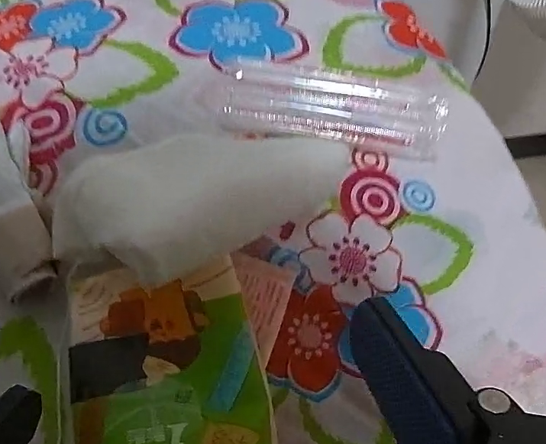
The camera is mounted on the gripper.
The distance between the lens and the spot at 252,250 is 182 mm.
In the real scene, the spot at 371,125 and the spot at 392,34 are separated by 104 mm, point to point.
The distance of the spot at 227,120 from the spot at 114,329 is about 123 mm.
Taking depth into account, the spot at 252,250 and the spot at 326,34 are 153 mm apart.
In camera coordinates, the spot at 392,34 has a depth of 271 mm.
